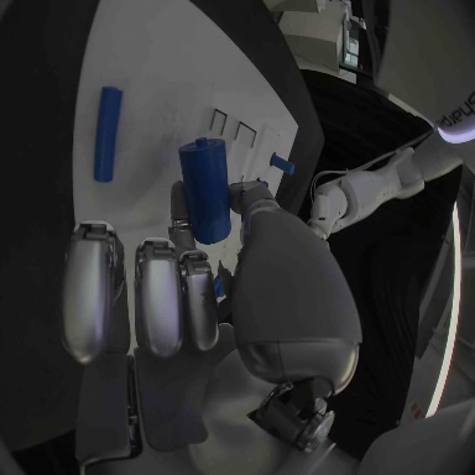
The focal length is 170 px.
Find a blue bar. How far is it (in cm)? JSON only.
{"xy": [106, 135], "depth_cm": 8.5}
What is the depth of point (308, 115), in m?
0.354
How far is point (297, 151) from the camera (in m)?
0.385
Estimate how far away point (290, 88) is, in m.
0.245
